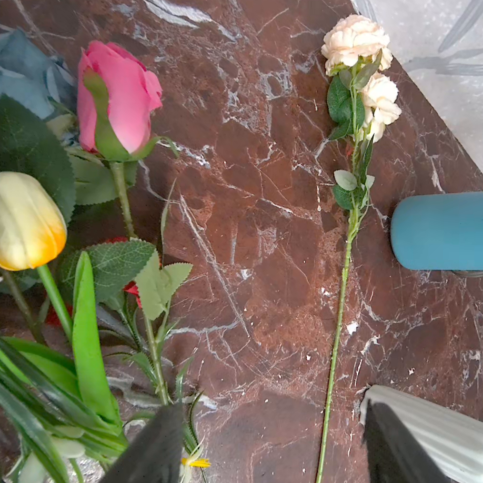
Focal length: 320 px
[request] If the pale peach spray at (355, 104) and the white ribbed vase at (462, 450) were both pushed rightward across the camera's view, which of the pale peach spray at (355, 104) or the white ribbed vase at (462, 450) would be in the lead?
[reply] the white ribbed vase
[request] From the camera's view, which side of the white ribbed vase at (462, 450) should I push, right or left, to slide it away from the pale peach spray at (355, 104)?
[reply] left
